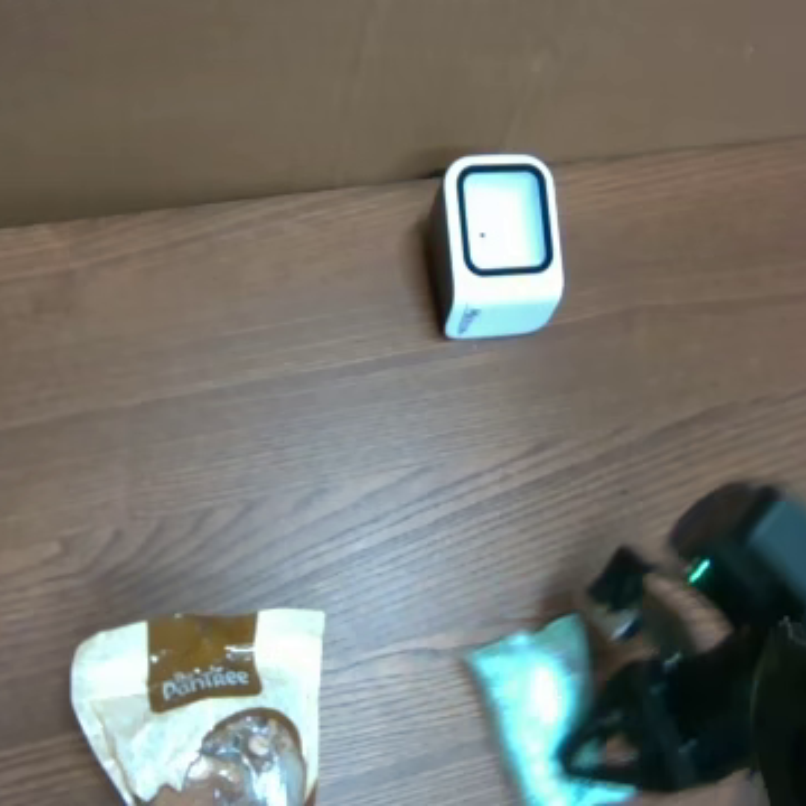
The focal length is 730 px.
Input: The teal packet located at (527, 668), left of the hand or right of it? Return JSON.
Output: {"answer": "right"}
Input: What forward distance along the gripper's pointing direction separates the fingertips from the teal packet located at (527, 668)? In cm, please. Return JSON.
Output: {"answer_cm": 29.4}
